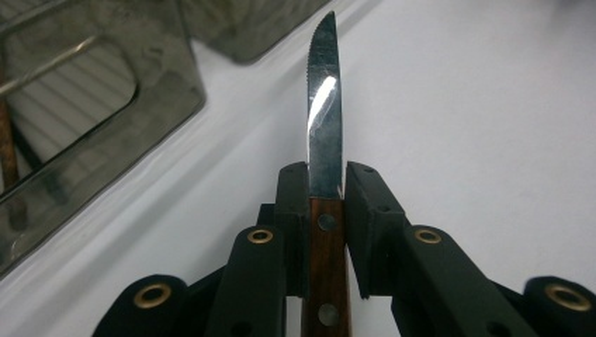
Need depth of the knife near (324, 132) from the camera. Looks like 10.8 cm.
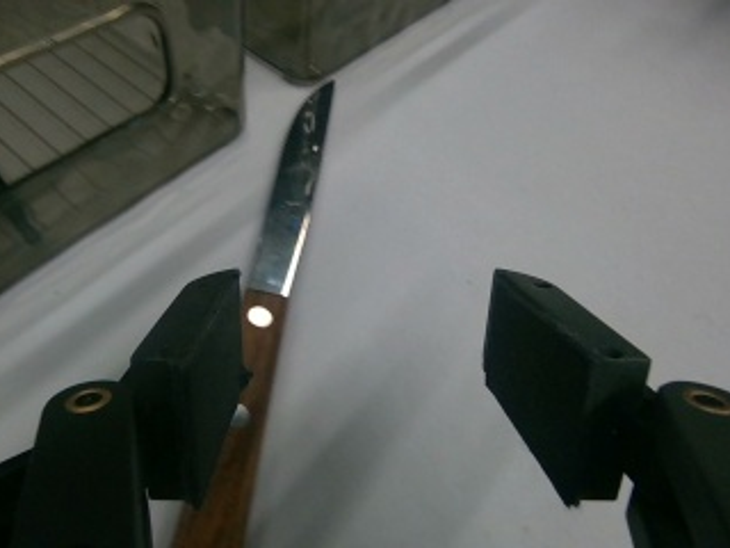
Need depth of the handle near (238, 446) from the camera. Looks like 11.8 cm.
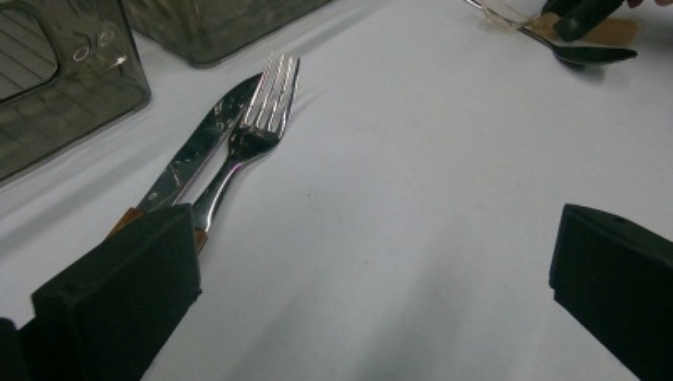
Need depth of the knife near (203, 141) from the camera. Looks like 17.2 cm.
